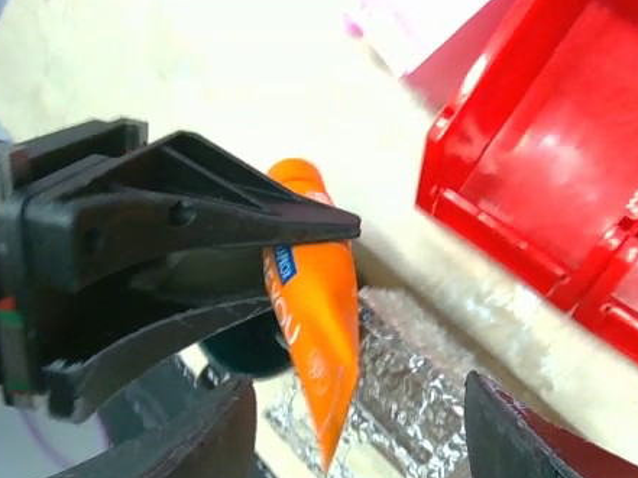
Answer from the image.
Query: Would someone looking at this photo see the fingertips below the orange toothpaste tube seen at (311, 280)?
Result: Yes.
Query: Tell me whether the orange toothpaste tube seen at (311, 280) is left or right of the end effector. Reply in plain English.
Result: Relative to the gripper, the orange toothpaste tube seen at (311, 280) is on the left.
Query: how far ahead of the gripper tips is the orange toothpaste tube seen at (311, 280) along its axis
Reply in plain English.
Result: For the fingertips to be even with the orange toothpaste tube seen at (311, 280), the arm must advance 5.0 centimeters.
